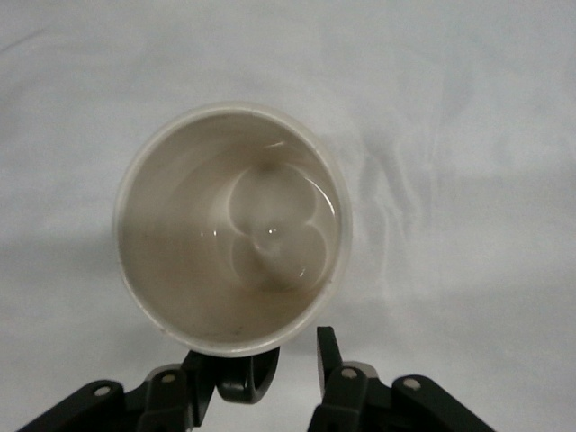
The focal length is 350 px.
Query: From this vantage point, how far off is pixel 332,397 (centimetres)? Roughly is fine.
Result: I'd say 10 centimetres.
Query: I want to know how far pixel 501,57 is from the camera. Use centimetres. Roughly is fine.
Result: The depth is 19 centimetres.
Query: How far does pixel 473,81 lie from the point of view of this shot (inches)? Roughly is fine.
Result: Roughly 8 inches.
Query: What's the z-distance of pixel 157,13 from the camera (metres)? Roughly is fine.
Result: Roughly 0.21 metres from the viewpoint.
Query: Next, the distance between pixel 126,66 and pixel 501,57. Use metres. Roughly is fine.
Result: Roughly 0.22 metres.
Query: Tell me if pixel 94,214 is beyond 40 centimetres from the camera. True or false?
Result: False.
